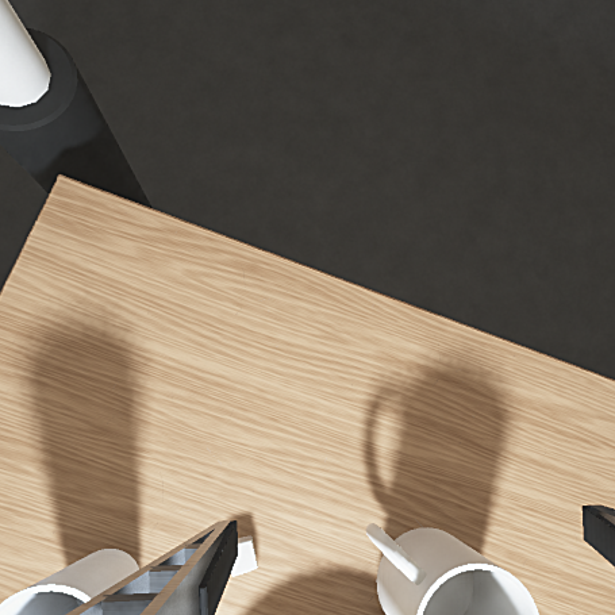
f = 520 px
In terms of depth, which comes first from the camera: pixel (381, 283) or pixel (106, 391)?
Answer: Pixel (106, 391).
So which is further, pixel (503, 511) or pixel (591, 200)?
Answer: Pixel (591, 200).
Give the depth of the plug at pixel (245, 556) relative to the camera. (in cm)
Answer: 37.0 centimeters.
How distant is pixel (560, 158) from the plug at pixel (245, 556)? (in cm)
Answer: 124.1 centimeters.
Work out how far pixel (560, 158) is from the camera's viewpoint. (in cm)
Answer: 126.0 centimeters.
how far away is pixel (106, 391) from pixel (381, 283)
(in cm)
Answer: 83.2 centimeters.
